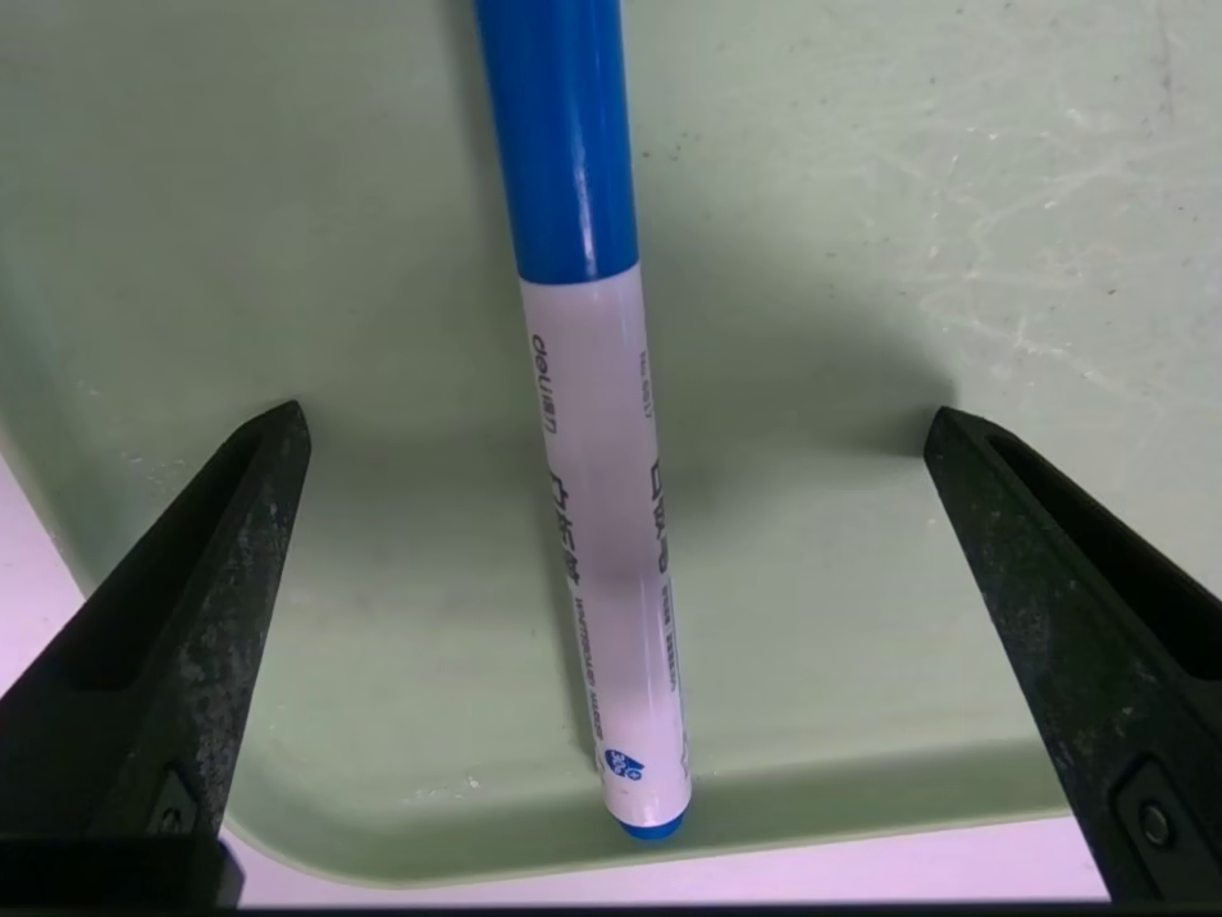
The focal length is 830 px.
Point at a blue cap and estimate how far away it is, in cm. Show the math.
Position in the image: (555, 62)
Opposite edges: (498, 144), (627, 133)
Size in pixels = √((627 - 498)² + (144 - 133)²) = 129 px
True size ≈ 1.5 cm
Distance from the camera = focal length · true size / size in pixels = 830 · 1.5 / 129 = 9.7 cm
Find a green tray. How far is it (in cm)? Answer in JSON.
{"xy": [1004, 206], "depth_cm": 11.0}
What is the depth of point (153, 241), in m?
0.112
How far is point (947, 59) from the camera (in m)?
0.101
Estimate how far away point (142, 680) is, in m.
0.074
